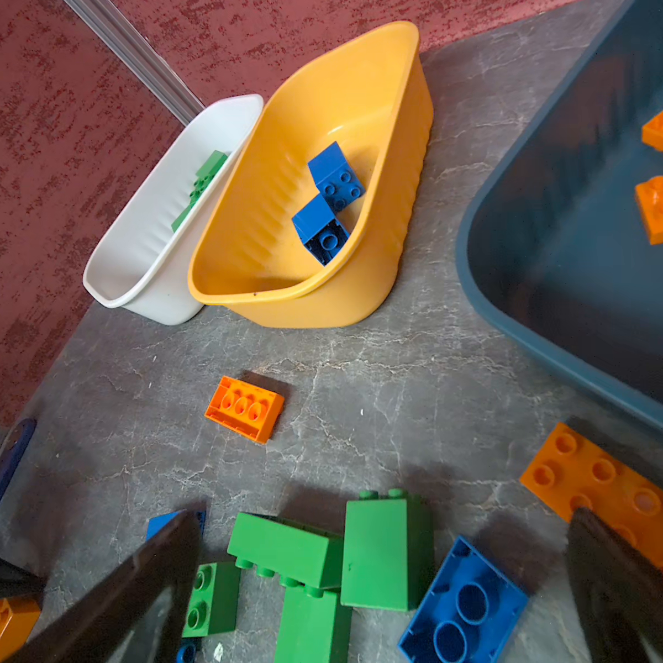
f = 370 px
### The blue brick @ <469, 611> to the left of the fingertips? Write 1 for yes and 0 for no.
0

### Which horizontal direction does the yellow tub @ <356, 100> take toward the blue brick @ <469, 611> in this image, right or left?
right

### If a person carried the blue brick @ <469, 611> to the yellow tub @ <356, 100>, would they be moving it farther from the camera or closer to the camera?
farther

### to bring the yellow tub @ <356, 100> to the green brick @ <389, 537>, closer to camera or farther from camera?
closer

